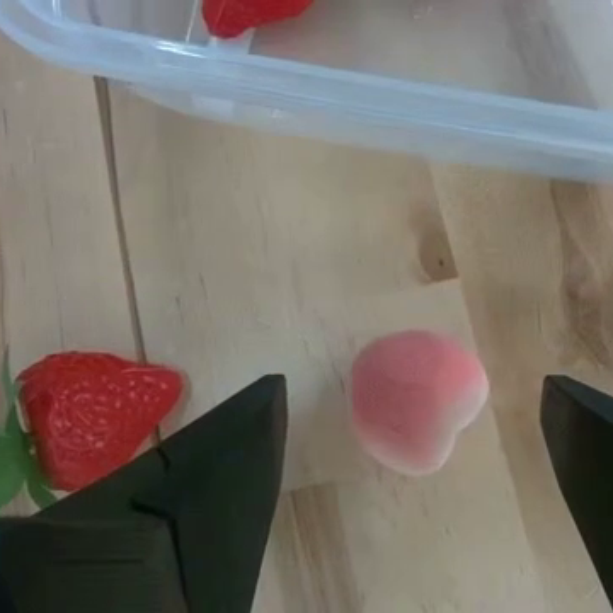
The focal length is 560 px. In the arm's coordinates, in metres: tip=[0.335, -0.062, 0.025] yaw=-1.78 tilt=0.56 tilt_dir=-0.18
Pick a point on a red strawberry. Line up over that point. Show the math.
Red strawberry: at (97, 399)
Going straight down, the gripper lands at: (421, 403)
Error right in the image ≈ -0.071 m
Error up in the image ≈ -0.001 m
Image right, in the arm's axes = (cos(yaw), sin(yaw)) = (cos(-1.78), sin(-1.78)) = (-0.208, -0.978)
Image up, in the arm's axes = (-sin(yaw), cos(yaw)) = (0.978, -0.208)
Move = error right · image right + error up · image up = -0.071 · (-0.208, -0.978) + (-0.001) · (0.978, -0.208) = (0.014, 0.070) m
Goal = tip + move = (0.335, -0.062) + (0.014, 0.070) = (0.349, 0.008) m
Distance to move = √(0.014² + 0.070²) = 0.071 m
Lined up before the move (within 0.02 m)? 0.071 ≥ 0.02, so no
